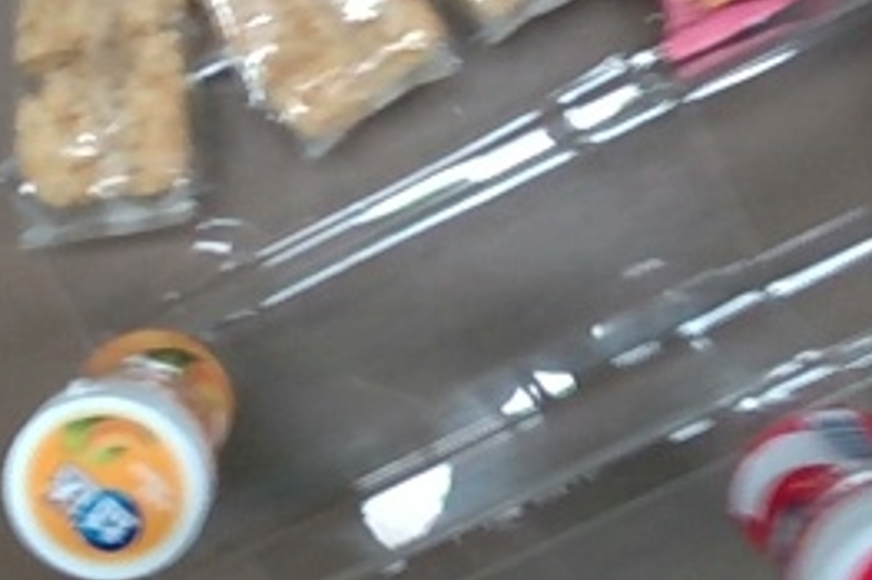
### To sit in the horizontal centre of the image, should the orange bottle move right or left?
Right.

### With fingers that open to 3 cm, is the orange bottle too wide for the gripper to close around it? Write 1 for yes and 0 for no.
1

